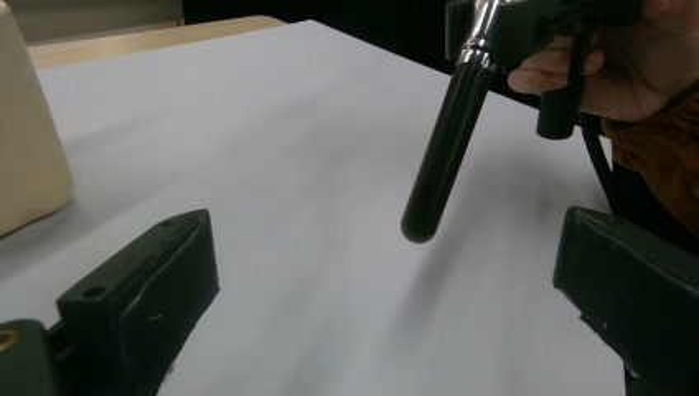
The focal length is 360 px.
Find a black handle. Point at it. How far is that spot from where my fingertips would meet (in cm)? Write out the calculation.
Where the fingertips would meet: at (380, 221), depth ~ 11.4 cm
Black handle: at (472, 78), depth ~ 14.6 cm
Ahead = object depth - fingertip depth = 14.6 - 11.4 = 3.2 cm
Right of the fingertips ~ 4.1 cm
Down from the fingertips ~ -5.6 cm
Straight-line distance = sqrt(ahead**2 + right**2 + down**2) = sqrt(3.2**2 + 4.1**2 + (-5.6)**2) = 7.6 cm
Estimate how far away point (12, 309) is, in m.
0.162
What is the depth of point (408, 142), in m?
0.359
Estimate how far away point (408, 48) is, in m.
0.998
